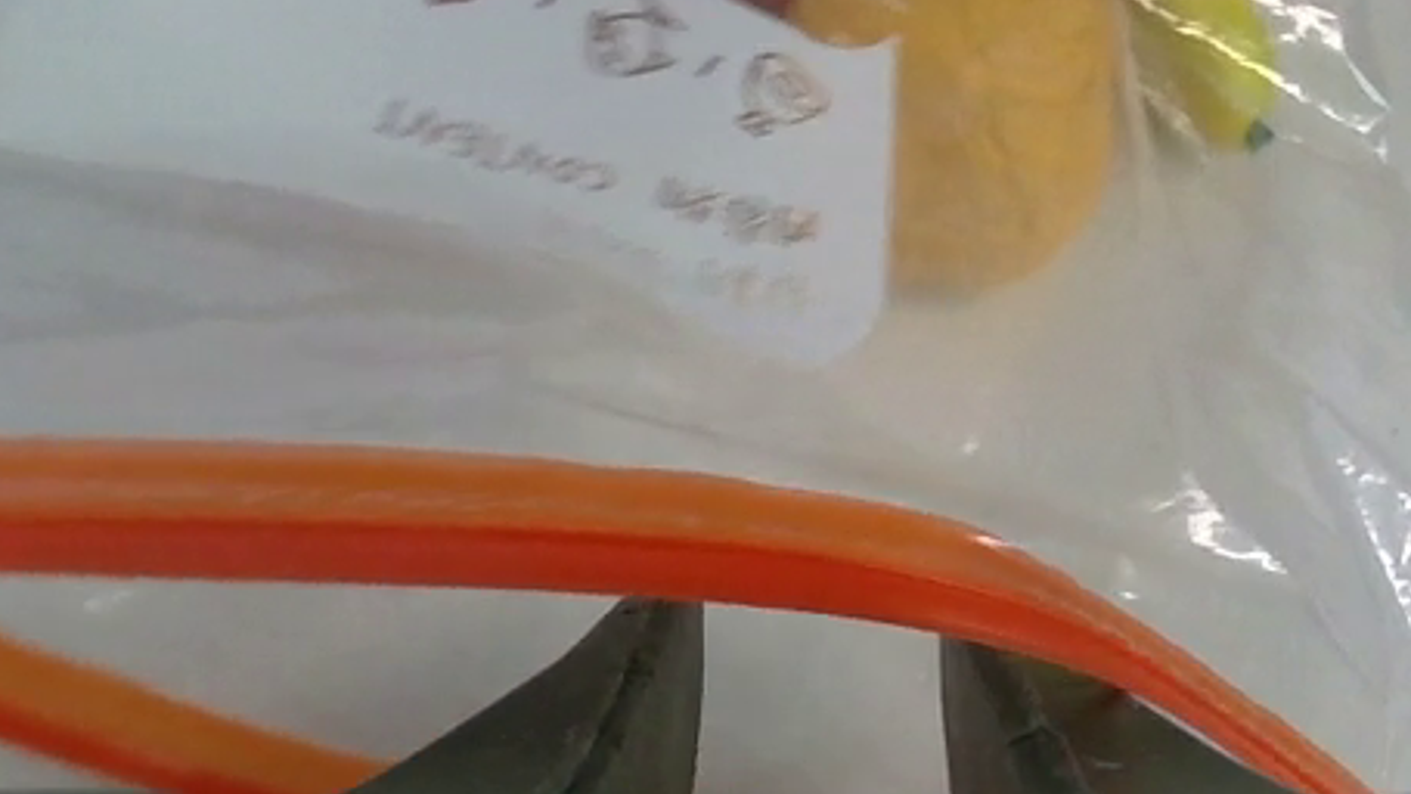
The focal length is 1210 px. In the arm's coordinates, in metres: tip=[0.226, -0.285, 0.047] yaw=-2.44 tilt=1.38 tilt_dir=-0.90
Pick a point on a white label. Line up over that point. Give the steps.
White label: at (429, 103)
Spot straight below the gripper: (792, 683)
Gap right in the image ≈ -0.048 m
Gap up in the image ≈ 0.044 m
Image right, in the arm's axes = (cos(yaw), sin(yaw)) = (cos(-2.44), sin(-2.44)) = (-0.764, -0.645)
Image up, in the arm's axes = (-sin(yaw), cos(yaw)) = (0.645, -0.764)
Move = gap right · image right + gap up · image up = -0.048 · (-0.764, -0.645) + 0.044 · (0.645, -0.764) = (0.065, -0.003) m
Goal = tip + move = (0.226, -0.285) + (0.065, -0.003) = (0.291, -0.288) m
Distance to move = √(0.065² + (-0.003)²) = 0.065 m
Lined up before moving (within 0.02 m)? 0.065 ≥ 0.02, so no
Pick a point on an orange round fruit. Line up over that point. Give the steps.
Orange round fruit: at (1000, 82)
Spot straight below the gripper: (792, 683)
Gap right in the image ≈ 0.028 m
Gap up in the image ≈ 0.083 m
Image right, in the arm's axes = (cos(yaw), sin(yaw)) = (cos(-2.44), sin(-2.44)) = (-0.764, -0.645)
Image up, in the arm's axes = (-sin(yaw), cos(yaw)) = (0.645, -0.764)
Move = gap right · image right + gap up · image up = 0.028 · (-0.764, -0.645) + 0.083 · (0.645, -0.764) = (0.032, -0.081) m
Goal = tip + move = (0.226, -0.285) + (0.032, -0.081) = (0.258, -0.366) m
Distance to move = √(0.032² + (-0.081)²) = 0.087 m
Lined up before moving (within 0.02 m)? 0.087 ≥ 0.02, so no
